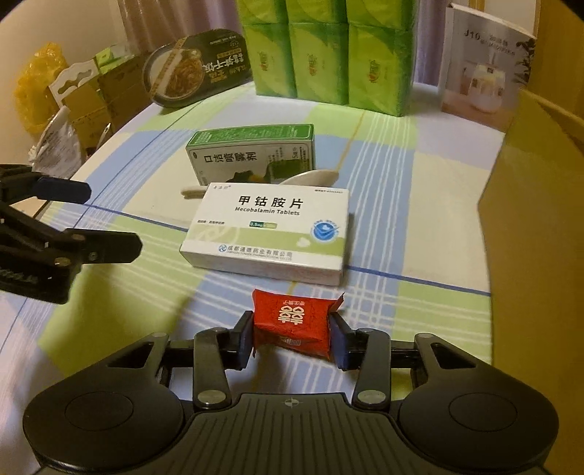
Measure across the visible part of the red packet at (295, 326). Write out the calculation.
True span: about 2.9 cm
Opposite edges: (294, 350), (297, 296)
Span in pixels = sqrt((297 - 294)^2 + (350 - 296)^2) = 54 px
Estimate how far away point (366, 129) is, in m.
0.310
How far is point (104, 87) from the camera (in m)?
0.713
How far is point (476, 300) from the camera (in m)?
0.170
